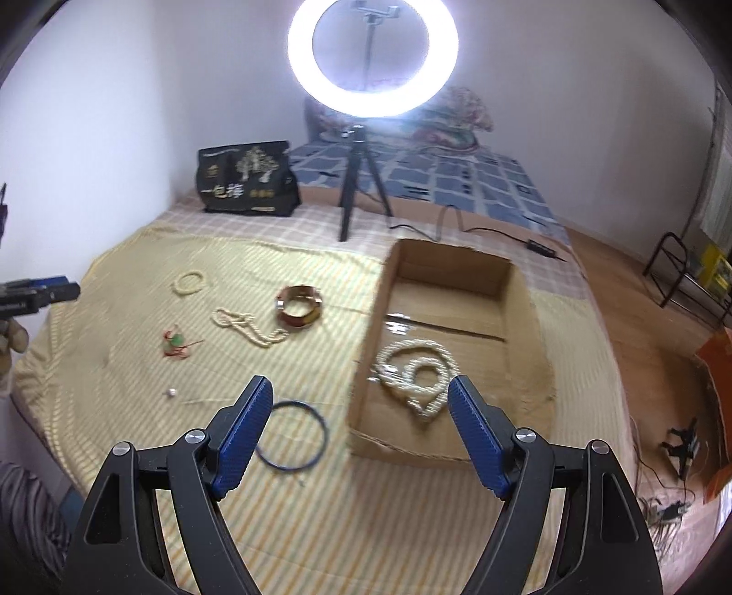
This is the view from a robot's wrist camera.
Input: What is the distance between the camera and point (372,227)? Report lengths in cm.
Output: 50.4 cm
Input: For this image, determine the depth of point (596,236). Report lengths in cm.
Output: 132.3 cm
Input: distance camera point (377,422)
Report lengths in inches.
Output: 9.5 in
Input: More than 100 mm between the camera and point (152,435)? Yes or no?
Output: yes
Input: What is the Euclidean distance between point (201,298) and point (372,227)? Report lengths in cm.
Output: 31.8 cm
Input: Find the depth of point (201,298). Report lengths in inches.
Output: 13.9 in
